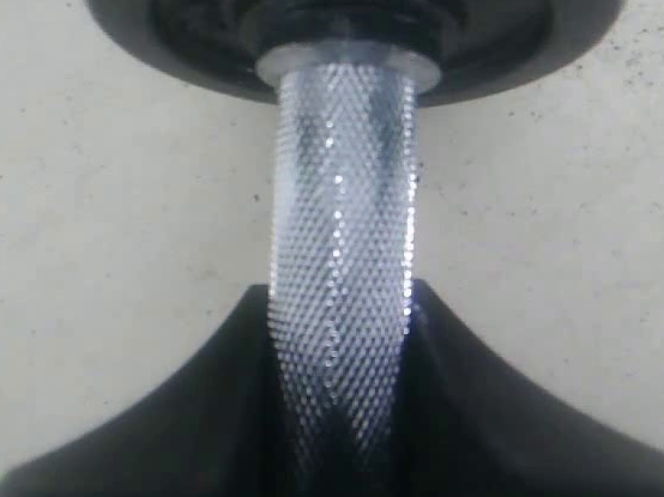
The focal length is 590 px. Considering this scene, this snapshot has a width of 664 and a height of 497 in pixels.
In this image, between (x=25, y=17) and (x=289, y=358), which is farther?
(x=25, y=17)

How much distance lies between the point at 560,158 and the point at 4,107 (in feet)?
0.504

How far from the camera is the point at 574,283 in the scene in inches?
5.85

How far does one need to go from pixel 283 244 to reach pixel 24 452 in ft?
0.356

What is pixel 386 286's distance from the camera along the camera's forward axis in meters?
0.096

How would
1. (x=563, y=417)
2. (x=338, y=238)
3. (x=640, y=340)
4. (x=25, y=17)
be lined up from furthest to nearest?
1. (x=25, y=17)
2. (x=640, y=340)
3. (x=338, y=238)
4. (x=563, y=417)

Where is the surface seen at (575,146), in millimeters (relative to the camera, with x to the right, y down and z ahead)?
(62, -26, 150)

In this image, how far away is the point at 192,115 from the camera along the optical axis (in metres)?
0.161

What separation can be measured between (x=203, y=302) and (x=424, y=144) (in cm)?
7.2

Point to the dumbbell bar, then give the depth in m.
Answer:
[342,218], 0.094 m

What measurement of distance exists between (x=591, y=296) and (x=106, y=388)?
0.415ft

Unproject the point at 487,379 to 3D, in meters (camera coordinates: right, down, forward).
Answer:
(0.021, 0.018, 0.083)

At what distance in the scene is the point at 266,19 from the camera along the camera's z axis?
90mm

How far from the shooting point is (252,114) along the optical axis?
159mm

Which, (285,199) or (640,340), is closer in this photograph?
(285,199)

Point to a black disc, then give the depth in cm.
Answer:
[344,14], 8.7 cm

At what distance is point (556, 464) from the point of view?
2.42 inches

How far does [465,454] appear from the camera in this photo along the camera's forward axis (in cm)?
7.2

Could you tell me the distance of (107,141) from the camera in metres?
0.164
